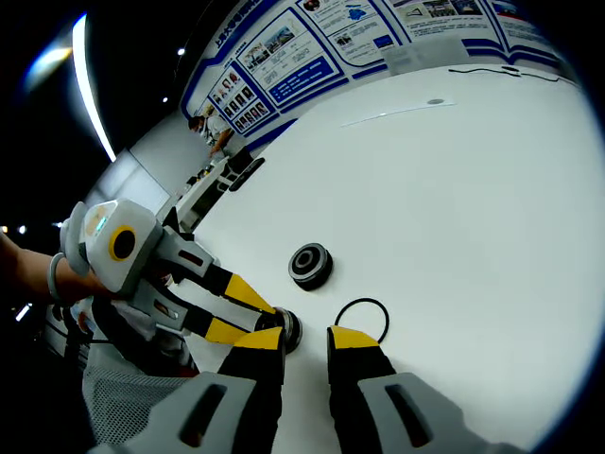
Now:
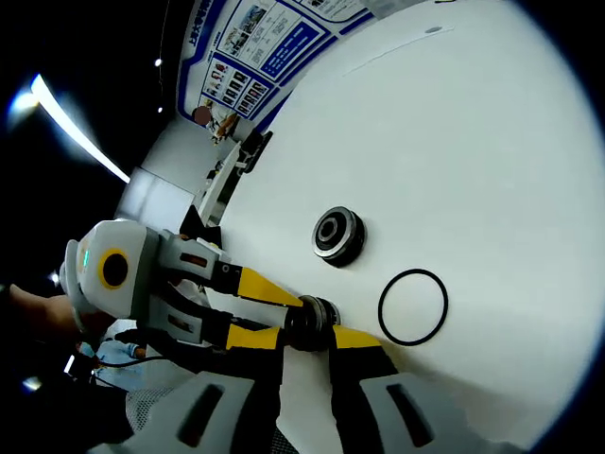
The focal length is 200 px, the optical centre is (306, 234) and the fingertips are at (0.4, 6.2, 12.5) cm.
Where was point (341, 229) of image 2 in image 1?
[315, 261]
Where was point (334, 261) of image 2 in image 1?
[303, 284]
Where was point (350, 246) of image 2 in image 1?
[319, 275]
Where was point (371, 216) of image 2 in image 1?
[339, 255]
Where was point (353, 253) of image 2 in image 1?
[320, 281]
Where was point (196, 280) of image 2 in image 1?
[188, 274]
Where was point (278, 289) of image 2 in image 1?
[258, 297]
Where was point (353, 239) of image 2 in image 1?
[322, 270]
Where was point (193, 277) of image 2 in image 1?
[186, 272]
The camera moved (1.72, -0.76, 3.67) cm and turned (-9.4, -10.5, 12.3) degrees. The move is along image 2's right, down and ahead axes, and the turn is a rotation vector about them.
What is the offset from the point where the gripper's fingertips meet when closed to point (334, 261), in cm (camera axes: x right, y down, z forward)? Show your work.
Match in image 1: (303, 284)
Lens distortion: small
Corrected for the turn = (303, 284) rotated by (9.4, 10.5, -12.3) degrees = (347, 247)
Disparity in y = 247 - 261 = -14 px
Pixels from centre = 247 - 234 = 13 px
Depth = (focal length × move down - pixels from centre × move ahead) / disparity = (200 × (-0.76) - 13 × 3.67) / (-14) = (-152 - 47.71) / (-14) = -199.71 / (-14) = 14.3 cm
Right of the camera = (x - centre x) × depth / focal length = (334 - 306) × 14.3 / 200 = 2.0 cm
Down from the camera = (y - centre y) × depth / focal length = (261 - 234) × 14.3 / 200 = 1.9 cm
Offset = (right, down, depth) - fingertips = (2.0, 1.9, 14.3) - (0.4, 6.2, 12.5) = (1.6, -4.3, 1.8) cm
Would the fingertips close on that exact spot? no
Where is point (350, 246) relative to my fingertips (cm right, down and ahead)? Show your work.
Match in image 1: (319, 275)
Lens distortion: small
Corrected for the turn = (319, 275) rotated by (9.4, 10.5, -12.3) degrees = (361, 235)
Disparity in x = 361 - 350 = 11 px
Pixels from centre = 361 - 306 = 55 px
Depth = (focal length × move right - pixels from centre × move ahead) / disparity = (200 × 1.72 - 55 × 3.67) / 11 = (344 - 201.85) / 11 = 142.15 / 11 = 12.9 cm
Right of the camera = (x - centre x) × depth / focal length = (350 - 306) × 12.9 / 200 = 2.8 cm
Down from the camera = (y - centre y) × depth / focal length = (246 - 234) × 12.9 / 200 = 0.8 cm
Offset = (right, down, depth) - fingertips = (2.8, 0.8, 12.9) - (0.4, 6.2, 12.5) = (2.4, -5.4, 0.4) cm
Would the fingertips close on that exact spot? no
